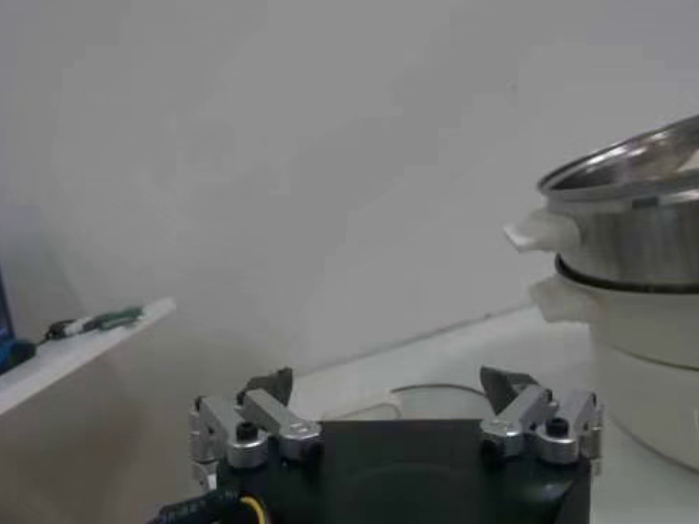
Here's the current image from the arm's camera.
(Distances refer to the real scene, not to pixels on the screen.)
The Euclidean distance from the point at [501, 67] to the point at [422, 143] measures 6.0 inches.
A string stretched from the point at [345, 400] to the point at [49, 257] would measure 22.8 inches.
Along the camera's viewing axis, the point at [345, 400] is 25.3 inches out.
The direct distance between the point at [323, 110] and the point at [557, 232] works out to 18.3 inches.
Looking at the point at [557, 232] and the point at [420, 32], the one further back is the point at [420, 32].
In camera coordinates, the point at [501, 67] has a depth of 26.1 inches.
